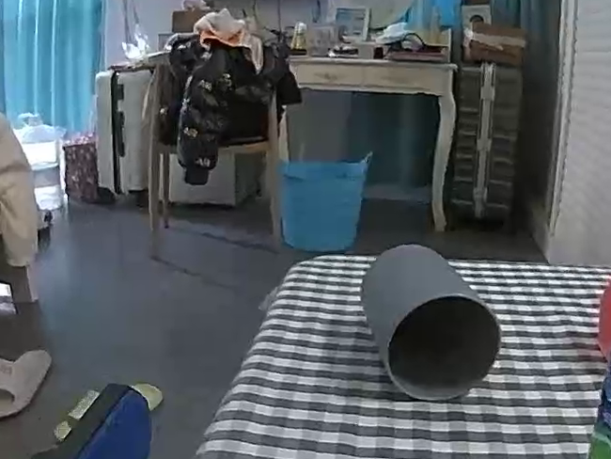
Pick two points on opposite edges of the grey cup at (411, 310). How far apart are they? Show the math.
True size ≈ 10.9 cm
Endpoints: (372, 263), (474, 387)
Apparent size = sqrt((474 - 372)^2 + (387 - 263)^2) = 161 px
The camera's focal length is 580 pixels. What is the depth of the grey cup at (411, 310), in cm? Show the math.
Distance = focal length * true size / apparent size = 580 * 10.9 / 161 = 39.3 cm
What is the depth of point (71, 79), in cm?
299.1
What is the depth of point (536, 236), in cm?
240.4
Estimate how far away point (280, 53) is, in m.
1.89
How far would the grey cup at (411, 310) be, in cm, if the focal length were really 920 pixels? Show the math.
Distance = focal length * true size / apparent size = 920 * 10.9 / 161 = 62.3 cm
